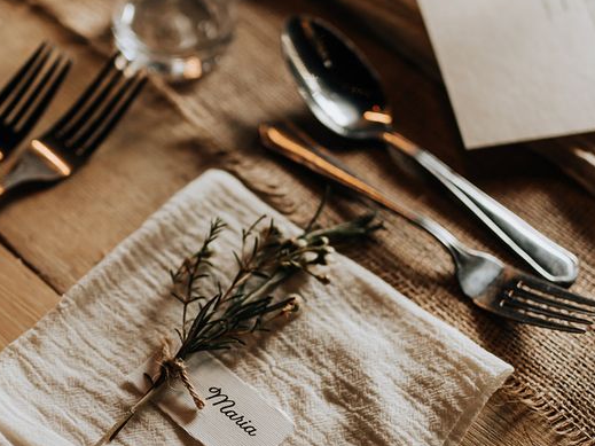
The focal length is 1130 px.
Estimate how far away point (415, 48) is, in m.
0.56
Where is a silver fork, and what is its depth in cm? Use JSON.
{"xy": [20, 178], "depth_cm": 50.5}
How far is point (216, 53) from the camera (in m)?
0.56
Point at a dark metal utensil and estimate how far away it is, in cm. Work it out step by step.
Position in the image: (469, 264)
Edges: (263, 126), (586, 329)
Apparent size = sqrt((586 - 263)**2 + (329 - 126)**2) = 381 px
Real size ~ 16.3 cm
Depth = focal length * real size / apparent size = 1130 * 16.3 / 381 = 48.3 cm
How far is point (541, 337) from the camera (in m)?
0.48
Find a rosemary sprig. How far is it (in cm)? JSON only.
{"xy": [237, 296], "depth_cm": 45.4}
